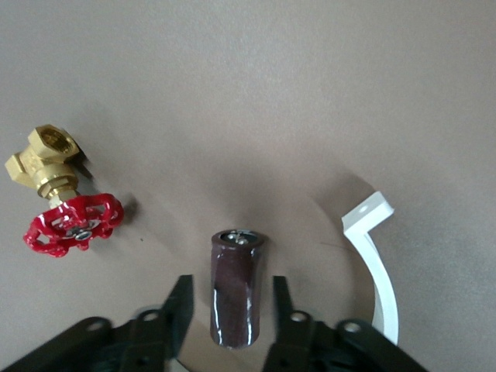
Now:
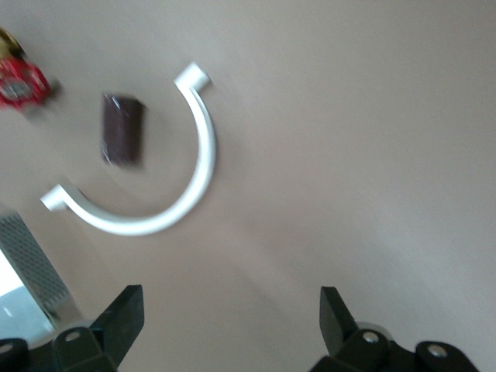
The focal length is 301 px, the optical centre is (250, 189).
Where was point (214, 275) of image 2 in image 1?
out of view
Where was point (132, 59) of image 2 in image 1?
[249, 169]
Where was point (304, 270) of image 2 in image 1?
out of view
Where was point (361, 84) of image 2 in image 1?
out of view
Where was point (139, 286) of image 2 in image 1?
on the gripper
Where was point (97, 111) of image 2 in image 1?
[193, 246]
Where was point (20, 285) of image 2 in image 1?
out of view
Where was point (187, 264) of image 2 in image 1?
out of view
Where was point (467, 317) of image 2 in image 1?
out of view
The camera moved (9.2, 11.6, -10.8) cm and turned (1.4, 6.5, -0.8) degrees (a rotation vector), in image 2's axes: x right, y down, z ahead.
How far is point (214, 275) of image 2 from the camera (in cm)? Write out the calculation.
In image 1: out of view, so can't triangulate
Estimated depth ≈ 30.6 cm
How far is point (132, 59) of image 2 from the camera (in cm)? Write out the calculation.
In image 1: (249, 169)
Lens distortion: small
Without the rotation = (249, 169) rotated by (-1.4, -6.5, 0.8) degrees = (215, 176)
Disparity in y = 176 - 59 = 117 px
Pixels from centre = 176 - 189 = -13 px
Depth = (focal length * move down - pixels from centre * move ahead) / disparity = (301 * 11.6 - (-13) * (-10.8)) / 117 = (3491.6 - 140.4) / 117 = 3351.2 / 117 = 28.6 cm
